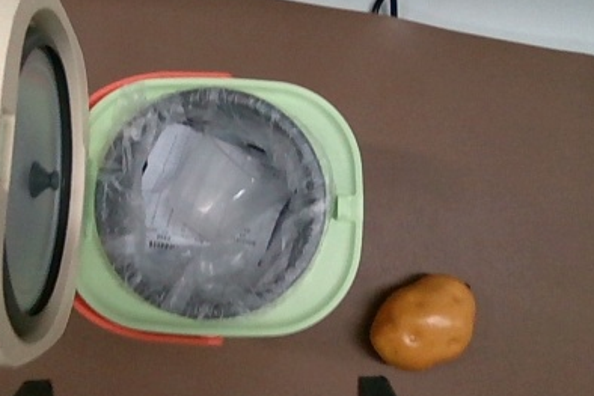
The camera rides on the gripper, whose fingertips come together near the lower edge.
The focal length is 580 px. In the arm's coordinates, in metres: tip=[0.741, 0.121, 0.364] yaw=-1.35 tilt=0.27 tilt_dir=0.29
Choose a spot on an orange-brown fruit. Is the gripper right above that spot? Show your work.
Orange-brown fruit: pixel (424, 324)
Going straight down, the gripper lands at: (241, 314)
Gap right in the picture ≈ 0.140 m
Gap up in the picture ≈ -0.020 m
Picture right, in the arm's axes = (cos(yaw), sin(yaw)) = (cos(-1.35), sin(-1.35)) = (0.219, -0.976)
Picture up, in the arm's axes = (-sin(yaw), cos(yaw)) = (0.976, 0.219)
Move = gap right * picture right + gap up * picture up = 0.140 * (0.219, -0.976) + (-0.020) * (0.976, 0.219) = (0.011, -0.141) m
Goal = tip + move = (0.741, 0.121) + (0.011, -0.141) = (0.752, -0.020) m
Distance to move = sqrt(0.011^2 + (-0.141)^2) = 0.141 m
Lined up (within 0.02 m)? 0.141 >= 0.02, so no
